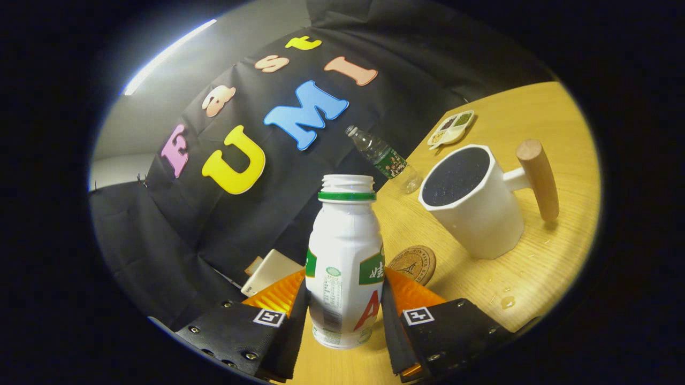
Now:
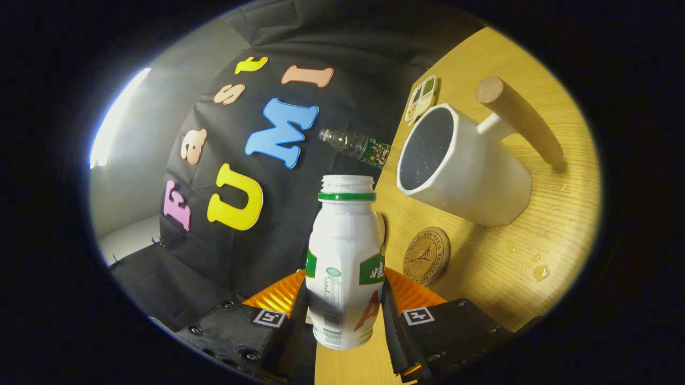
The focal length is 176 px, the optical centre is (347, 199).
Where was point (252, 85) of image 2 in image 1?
[296, 62]
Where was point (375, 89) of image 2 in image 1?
[411, 103]
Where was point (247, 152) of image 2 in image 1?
[265, 121]
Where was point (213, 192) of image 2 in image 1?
[217, 148]
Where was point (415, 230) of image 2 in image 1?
[405, 245]
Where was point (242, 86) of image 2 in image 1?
[286, 60]
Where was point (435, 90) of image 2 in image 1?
[468, 125]
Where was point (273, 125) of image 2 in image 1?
[300, 105]
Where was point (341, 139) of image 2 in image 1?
[365, 140]
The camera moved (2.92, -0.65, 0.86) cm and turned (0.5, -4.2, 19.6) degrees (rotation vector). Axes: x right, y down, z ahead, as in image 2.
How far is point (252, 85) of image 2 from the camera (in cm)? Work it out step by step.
Match in image 1: (296, 62)
Lens distortion: too large to triangulate
Depth by eye ≈ 69.7 cm
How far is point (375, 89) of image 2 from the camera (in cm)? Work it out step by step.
Match in image 1: (411, 103)
Lens distortion: too large to triangulate
Depth by eye ≈ 72.6 cm
